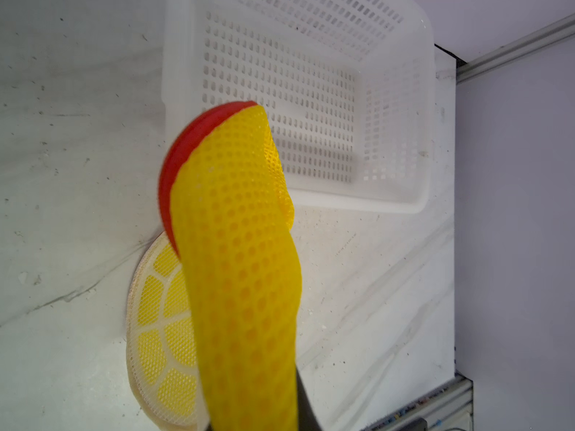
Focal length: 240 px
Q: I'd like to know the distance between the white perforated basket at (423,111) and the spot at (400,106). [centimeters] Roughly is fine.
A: 3
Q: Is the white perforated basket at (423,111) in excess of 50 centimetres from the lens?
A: Nope.
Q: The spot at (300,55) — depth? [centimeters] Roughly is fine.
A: 37
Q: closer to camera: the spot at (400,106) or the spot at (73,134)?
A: spot at (73,134)
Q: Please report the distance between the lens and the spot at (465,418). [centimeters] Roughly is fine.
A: 63
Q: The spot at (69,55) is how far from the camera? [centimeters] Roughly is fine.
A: 22
